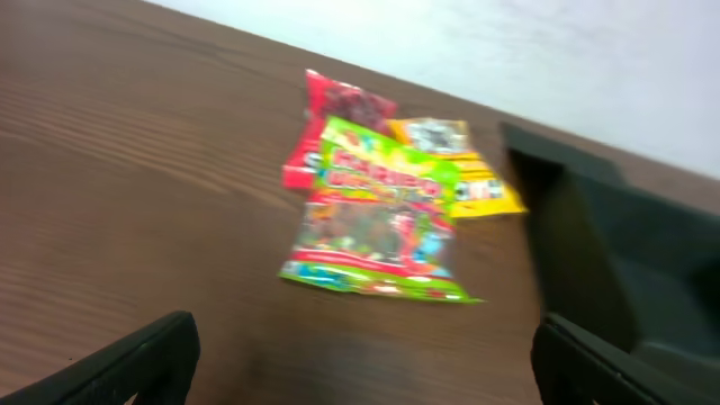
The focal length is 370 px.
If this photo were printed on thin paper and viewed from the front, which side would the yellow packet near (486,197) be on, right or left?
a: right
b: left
a: right
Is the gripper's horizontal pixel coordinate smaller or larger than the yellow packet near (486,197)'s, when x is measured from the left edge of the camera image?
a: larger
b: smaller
b: smaller
